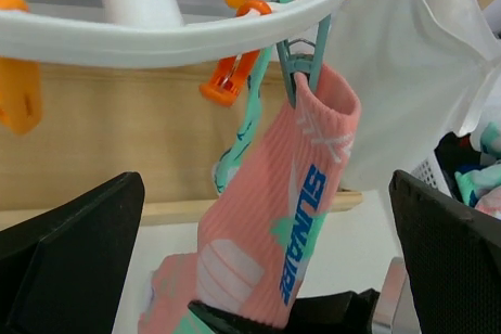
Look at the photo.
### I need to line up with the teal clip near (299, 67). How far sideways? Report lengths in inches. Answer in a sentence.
To be in line with the teal clip near (299, 67), the fingertips should slide 0.7 inches right.

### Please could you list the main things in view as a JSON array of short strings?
["pink patterned sock", "teal clip", "orange clips", "white hanging rack", "black gripper fingers", "wooden surface", "white fabric or plastic"]

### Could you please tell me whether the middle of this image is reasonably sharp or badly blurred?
Reasonably sharp

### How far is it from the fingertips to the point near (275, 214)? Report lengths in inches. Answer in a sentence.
The point near (275, 214) is located 3.8 inches from the end effector's fingertips.

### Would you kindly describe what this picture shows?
A pink patterned sock hangs from a clip on a white hanging rack, with black gripper fingers on either side and a wooden surface behind it.

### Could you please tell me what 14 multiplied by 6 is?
14 multiplied by 6 is 84.

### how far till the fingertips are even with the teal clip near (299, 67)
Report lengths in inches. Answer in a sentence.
The approach depth from the fingertips to the teal clip near (299, 67) is about 2.8 inches.

